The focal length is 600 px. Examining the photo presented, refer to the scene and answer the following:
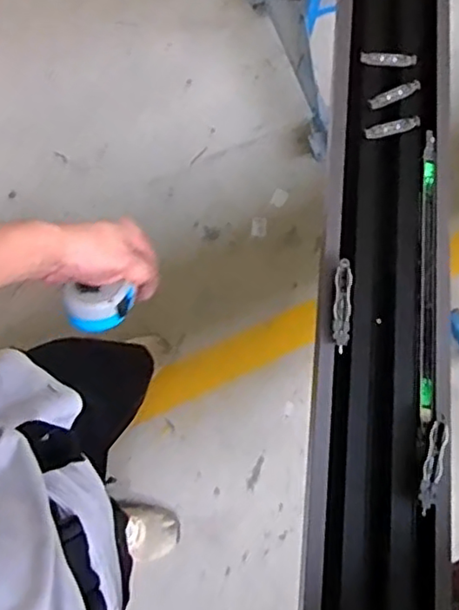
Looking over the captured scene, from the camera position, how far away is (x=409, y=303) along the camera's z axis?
2.166 feet

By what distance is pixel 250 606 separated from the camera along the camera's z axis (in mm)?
1394

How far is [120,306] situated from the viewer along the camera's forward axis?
58.4 centimetres

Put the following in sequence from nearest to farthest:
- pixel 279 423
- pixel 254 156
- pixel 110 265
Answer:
pixel 110 265 < pixel 279 423 < pixel 254 156

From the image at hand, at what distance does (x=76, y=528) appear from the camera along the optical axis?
0.492 m

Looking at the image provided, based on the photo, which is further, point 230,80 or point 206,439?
point 230,80

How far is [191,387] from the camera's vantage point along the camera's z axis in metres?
1.490

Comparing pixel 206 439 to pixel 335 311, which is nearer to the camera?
pixel 335 311

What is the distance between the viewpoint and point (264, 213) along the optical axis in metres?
1.592

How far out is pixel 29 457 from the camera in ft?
1.537

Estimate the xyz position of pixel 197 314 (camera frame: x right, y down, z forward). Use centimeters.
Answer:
(-8.2, 2.2, 157.5)

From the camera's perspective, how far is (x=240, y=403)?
1486 millimetres

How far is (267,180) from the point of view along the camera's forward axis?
1.599 meters

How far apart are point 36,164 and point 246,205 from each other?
57.9 cm

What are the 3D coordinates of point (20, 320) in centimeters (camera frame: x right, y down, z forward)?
(-53.5, 3.7, 156.4)

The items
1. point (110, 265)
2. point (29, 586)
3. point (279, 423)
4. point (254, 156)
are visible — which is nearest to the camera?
point (29, 586)

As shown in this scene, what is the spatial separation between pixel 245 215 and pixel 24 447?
3.903ft

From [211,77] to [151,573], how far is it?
130.3cm

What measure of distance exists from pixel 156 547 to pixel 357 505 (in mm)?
921

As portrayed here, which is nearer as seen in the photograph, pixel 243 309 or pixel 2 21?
pixel 243 309

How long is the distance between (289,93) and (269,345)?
0.712 metres

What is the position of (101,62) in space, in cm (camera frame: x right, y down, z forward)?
(-37.5, -71.1, 171.2)
